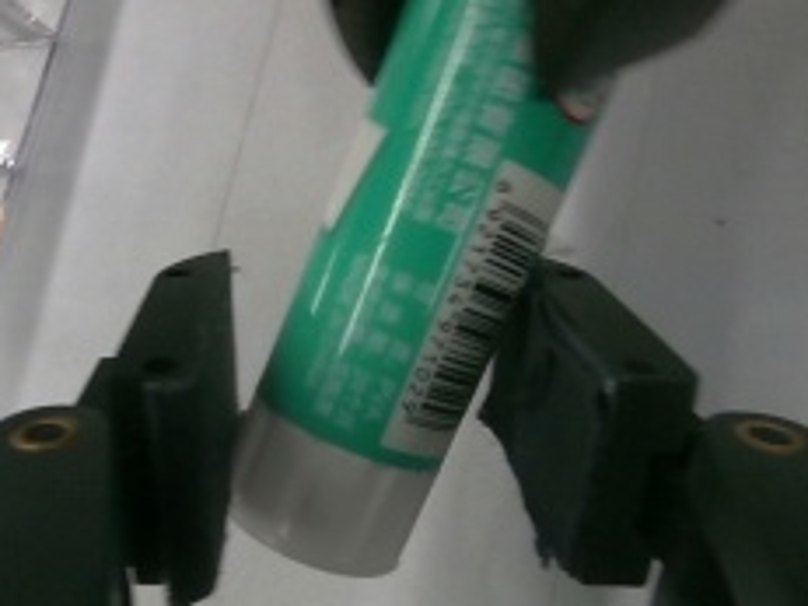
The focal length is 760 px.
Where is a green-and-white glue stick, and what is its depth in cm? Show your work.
Location: (466, 152)
Edges: (323, 230), (508, 302)
Span in the image = √((508 − 323)² + (302 − 230)²) = 199 px
Physical span ≈ 2.0 cm
Depth = focal length × physical span ÷ span in the image = 760 × 2.0 ÷ 199 = 7.6 cm
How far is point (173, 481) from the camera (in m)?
0.069
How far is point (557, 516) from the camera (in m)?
0.074
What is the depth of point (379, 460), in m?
0.077
